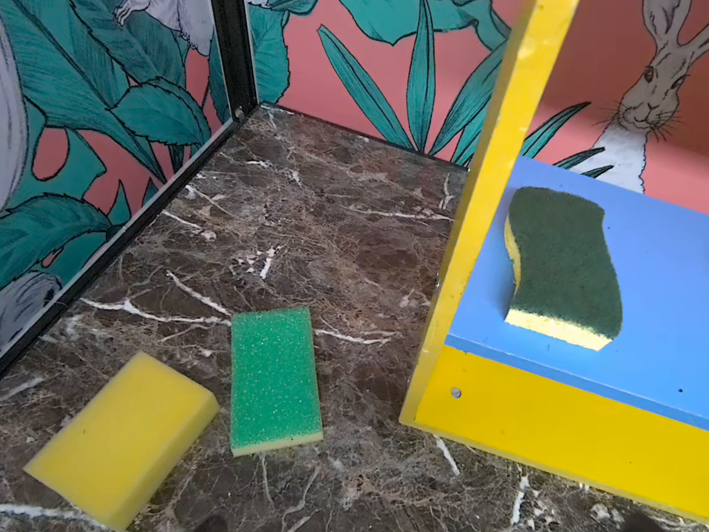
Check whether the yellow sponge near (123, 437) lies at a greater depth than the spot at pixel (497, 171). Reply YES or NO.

YES

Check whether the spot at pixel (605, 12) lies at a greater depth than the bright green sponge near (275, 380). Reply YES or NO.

YES

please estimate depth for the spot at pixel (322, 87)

63.8 centimeters

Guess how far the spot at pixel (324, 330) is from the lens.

42.1 centimeters

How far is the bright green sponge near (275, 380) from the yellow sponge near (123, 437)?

10.7 centimeters

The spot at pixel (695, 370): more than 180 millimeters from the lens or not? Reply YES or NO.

YES

